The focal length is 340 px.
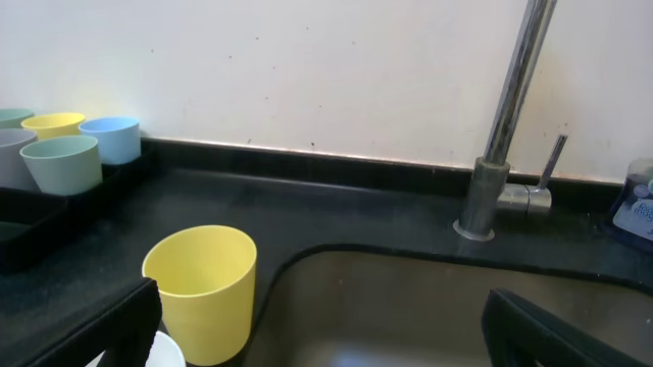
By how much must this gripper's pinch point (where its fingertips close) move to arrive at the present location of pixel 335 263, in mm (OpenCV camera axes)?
(11, 52, 261)

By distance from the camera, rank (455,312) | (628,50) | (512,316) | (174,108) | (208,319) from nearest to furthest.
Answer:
1. (512,316)
2. (208,319)
3. (455,312)
4. (628,50)
5. (174,108)

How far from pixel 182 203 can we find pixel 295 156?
172 mm

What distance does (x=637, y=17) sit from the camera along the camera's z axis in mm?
399

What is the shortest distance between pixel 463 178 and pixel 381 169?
0.117 m

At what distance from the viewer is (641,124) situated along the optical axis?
44.6 cm

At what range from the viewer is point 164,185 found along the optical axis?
489 mm

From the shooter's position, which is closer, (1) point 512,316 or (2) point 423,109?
(1) point 512,316

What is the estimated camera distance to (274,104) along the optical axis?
504mm

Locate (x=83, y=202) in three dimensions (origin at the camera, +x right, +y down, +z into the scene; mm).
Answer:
(-278, 18, 382)

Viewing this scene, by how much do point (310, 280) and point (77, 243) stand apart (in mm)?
262

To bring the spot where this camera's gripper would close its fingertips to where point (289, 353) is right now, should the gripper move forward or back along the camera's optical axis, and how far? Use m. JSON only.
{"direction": "forward", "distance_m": 0.169}

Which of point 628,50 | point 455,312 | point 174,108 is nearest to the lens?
point 455,312

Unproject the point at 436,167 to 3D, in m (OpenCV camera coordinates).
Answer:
(0.161, -0.028, 0.483)

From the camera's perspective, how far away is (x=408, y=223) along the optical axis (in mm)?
421

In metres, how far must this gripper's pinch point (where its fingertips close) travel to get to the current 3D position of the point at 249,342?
0.198

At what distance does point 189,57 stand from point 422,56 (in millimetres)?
335

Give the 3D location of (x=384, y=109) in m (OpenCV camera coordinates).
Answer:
(0.086, -0.112, 0.483)

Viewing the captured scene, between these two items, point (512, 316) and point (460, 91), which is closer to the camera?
point (512, 316)

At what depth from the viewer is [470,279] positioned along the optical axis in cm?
34.6

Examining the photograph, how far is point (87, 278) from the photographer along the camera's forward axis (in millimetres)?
320

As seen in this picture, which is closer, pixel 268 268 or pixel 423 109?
pixel 268 268

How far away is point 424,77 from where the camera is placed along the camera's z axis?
1.500 ft

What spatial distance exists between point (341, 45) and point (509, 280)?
0.355m

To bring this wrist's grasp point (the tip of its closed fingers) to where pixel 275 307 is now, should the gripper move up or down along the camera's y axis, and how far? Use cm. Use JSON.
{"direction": "down", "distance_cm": 8.0}

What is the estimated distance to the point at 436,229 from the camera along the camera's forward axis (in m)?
0.412

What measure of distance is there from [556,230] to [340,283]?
293 millimetres
